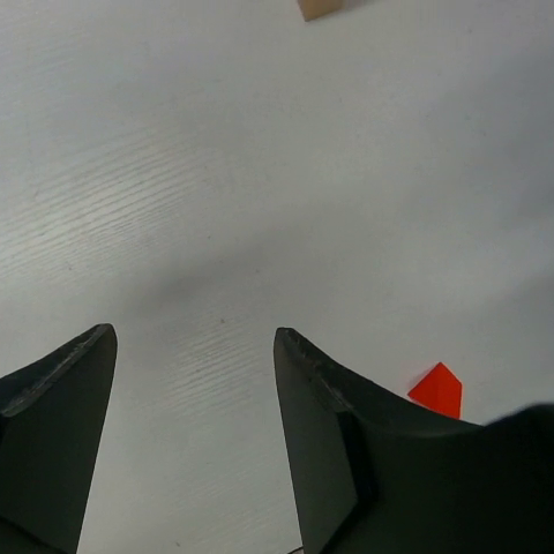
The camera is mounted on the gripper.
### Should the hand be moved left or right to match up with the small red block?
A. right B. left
A. right

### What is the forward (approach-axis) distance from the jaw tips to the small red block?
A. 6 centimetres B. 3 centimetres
A. 6 centimetres

